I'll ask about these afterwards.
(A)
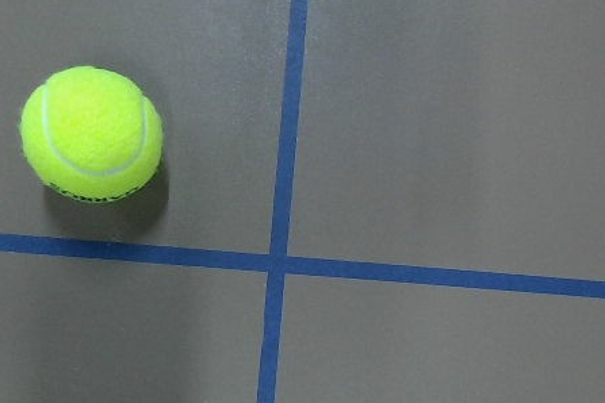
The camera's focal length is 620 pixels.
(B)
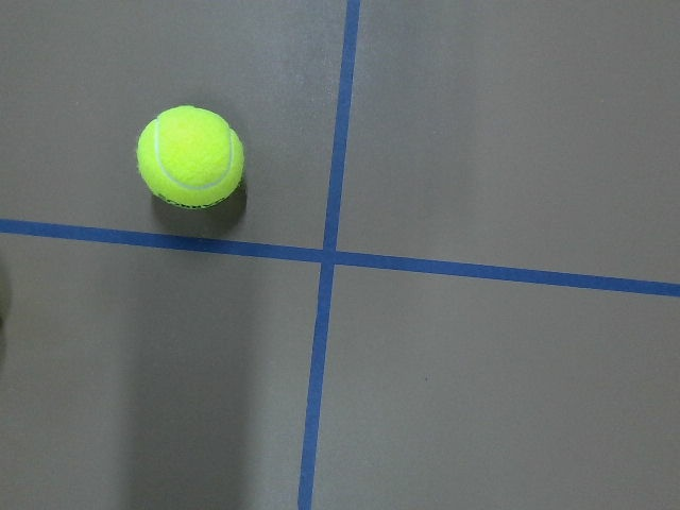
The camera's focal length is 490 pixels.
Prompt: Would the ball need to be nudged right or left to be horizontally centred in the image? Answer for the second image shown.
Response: right

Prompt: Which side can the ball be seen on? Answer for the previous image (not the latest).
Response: left

